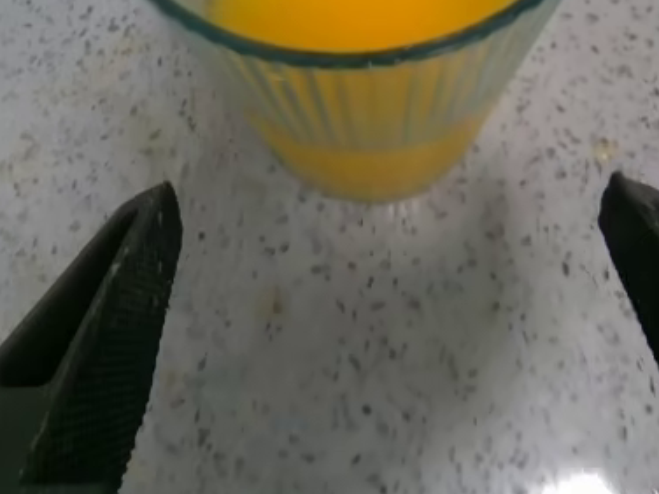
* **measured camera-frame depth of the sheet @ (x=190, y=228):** Can't see any sheet.
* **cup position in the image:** (x=360, y=100)
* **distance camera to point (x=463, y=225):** 7 inches.
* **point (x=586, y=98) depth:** 7 inches.
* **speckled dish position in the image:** Not in the image.
